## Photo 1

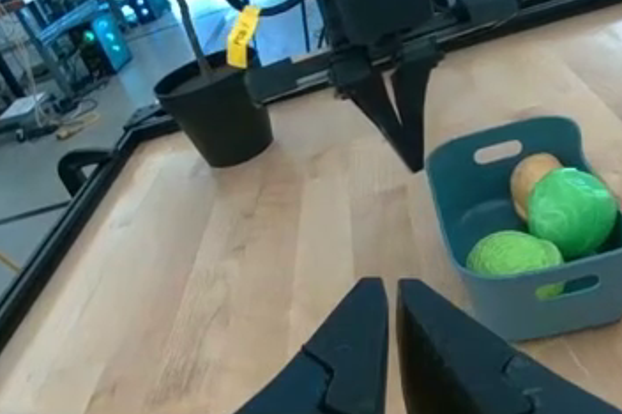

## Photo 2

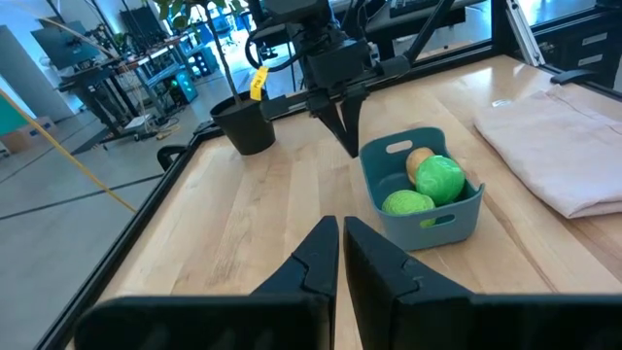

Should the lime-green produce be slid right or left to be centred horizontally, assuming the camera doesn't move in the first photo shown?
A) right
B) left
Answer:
B
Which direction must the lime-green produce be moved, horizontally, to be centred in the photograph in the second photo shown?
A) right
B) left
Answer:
B
